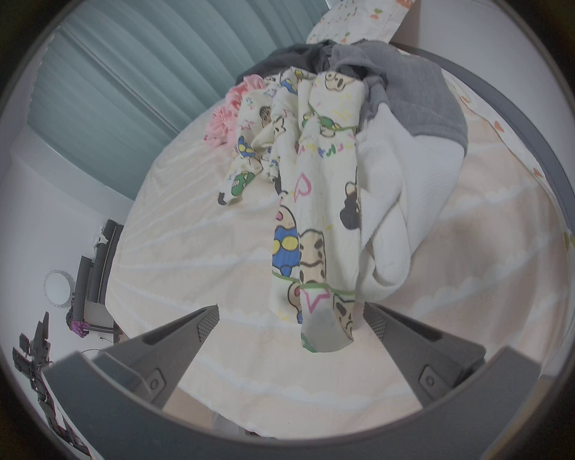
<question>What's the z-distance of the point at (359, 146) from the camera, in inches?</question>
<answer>5.4 in</answer>
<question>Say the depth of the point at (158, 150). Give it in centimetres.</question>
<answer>128.1 cm</answer>
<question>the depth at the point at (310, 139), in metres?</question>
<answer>0.136 m</answer>
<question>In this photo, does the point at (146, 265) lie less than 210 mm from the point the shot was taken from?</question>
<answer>No</answer>
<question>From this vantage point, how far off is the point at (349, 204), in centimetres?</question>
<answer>11.5 cm</answer>
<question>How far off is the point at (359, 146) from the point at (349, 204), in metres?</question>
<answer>0.072 m</answer>
